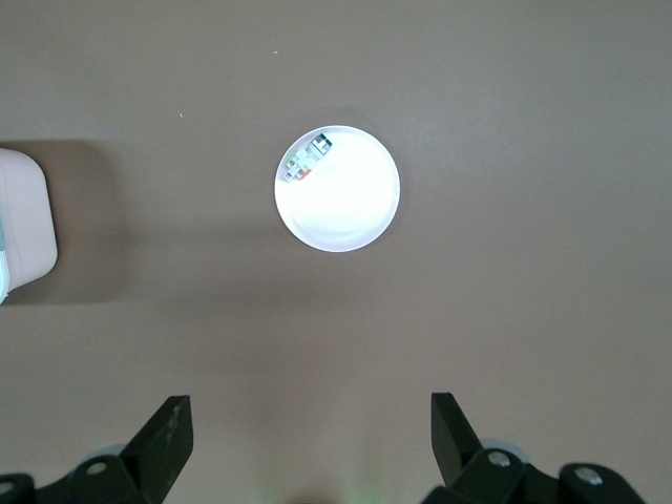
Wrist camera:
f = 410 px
Q: What's the spatial distance between the pink plate @ [357, 214] and the spot at pixel [38, 36]? I need it in mm.
A: 530
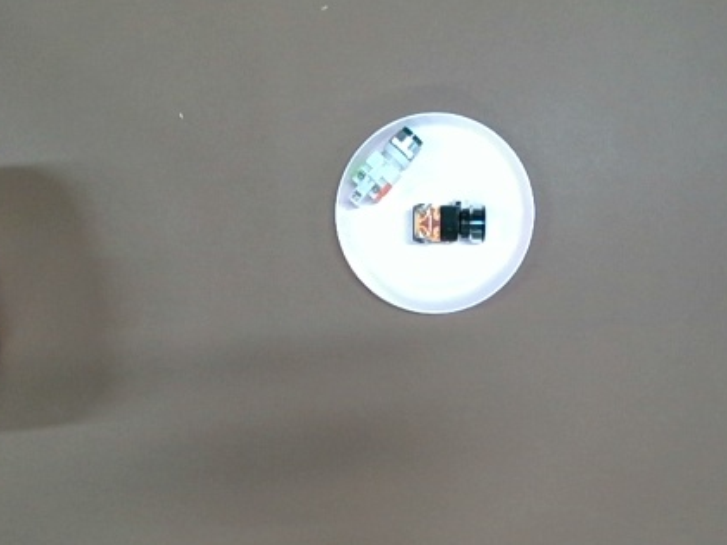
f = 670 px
Q: What's the spatial distance between the green-and-silver component @ [384, 168] and the pink plate @ [436, 285]? I need it in mm.
A: 121
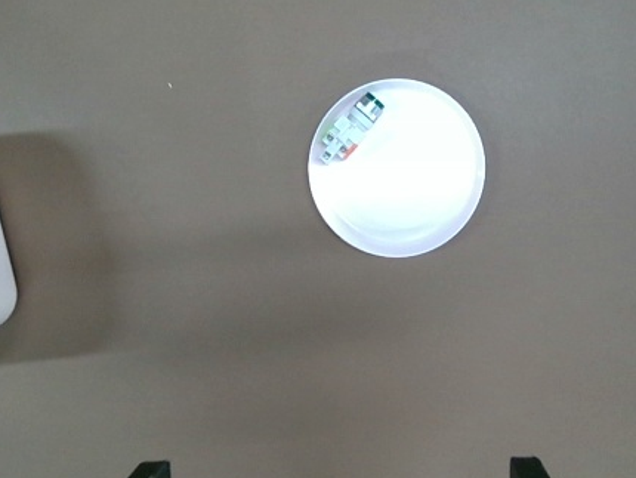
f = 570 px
Q: What's the spatial distance between the spot at pixel [627, 227] and the spot at pixel [126, 469]? I need it in mm.
A: 653
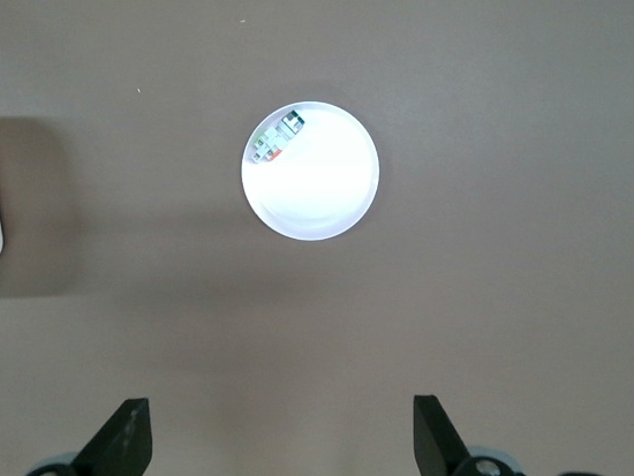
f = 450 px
Q: What's the spatial distance between the spot at pixel [395, 445] and the spot at pixel [248, 418]? I need it in mm.
A: 233
